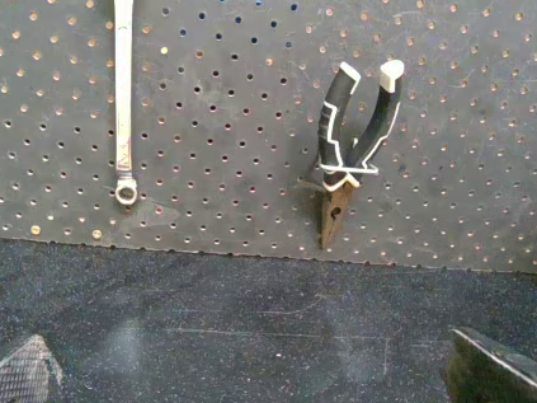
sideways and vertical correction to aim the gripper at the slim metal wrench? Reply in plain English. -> Move 9.7 centimeters left and 3.3 centimeters up.
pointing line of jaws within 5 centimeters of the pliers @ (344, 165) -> No
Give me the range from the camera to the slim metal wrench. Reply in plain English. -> The slim metal wrench sits about 29.6 centimeters away.
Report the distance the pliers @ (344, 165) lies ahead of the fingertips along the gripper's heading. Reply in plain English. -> Approx. 22.8 centimeters.
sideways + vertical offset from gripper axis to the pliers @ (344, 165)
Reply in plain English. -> The gripper should go 6.8 centimeters right and 3.8 centimeters down.
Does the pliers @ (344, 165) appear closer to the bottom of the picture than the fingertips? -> No.
